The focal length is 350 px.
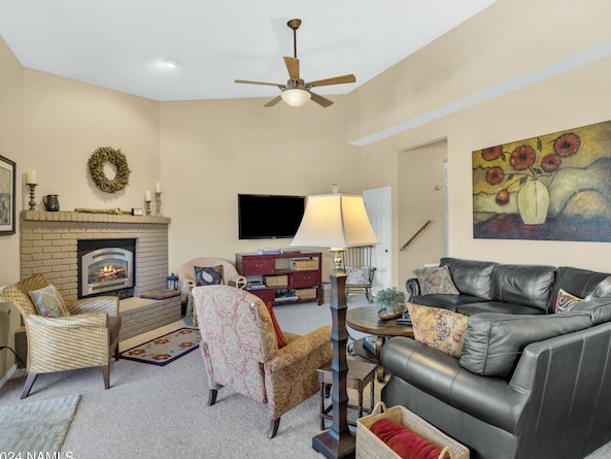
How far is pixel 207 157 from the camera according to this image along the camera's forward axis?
586cm

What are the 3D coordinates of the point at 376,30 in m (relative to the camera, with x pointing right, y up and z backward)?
(0.85, 2.37, -4.20)

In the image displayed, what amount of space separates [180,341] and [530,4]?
17.2 ft

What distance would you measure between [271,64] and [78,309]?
12.3 feet

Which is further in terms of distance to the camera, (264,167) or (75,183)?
(264,167)

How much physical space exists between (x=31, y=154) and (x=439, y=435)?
4802 millimetres

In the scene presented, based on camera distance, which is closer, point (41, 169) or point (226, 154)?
point (41, 169)

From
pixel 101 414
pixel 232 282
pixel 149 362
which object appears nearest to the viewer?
pixel 101 414

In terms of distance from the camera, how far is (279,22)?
3771 millimetres

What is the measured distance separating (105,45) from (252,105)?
2.52 meters

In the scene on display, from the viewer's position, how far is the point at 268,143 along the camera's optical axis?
20.4ft

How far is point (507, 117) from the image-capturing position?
13.8 feet

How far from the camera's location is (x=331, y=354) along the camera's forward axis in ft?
8.48

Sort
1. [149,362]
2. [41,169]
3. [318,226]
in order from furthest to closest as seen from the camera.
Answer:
[41,169] → [149,362] → [318,226]

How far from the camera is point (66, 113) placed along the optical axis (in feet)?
14.3

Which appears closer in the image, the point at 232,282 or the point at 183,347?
the point at 183,347

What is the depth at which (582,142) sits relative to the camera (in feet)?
11.4

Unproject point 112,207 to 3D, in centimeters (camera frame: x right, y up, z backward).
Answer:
(-267, 30, -491)

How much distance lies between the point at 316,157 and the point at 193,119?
7.30 feet

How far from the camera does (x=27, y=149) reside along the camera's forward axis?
3.99 meters

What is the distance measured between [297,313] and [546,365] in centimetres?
414

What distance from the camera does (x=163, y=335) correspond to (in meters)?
4.31

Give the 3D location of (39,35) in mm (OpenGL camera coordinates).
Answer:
(-2621, 1911, -3515)
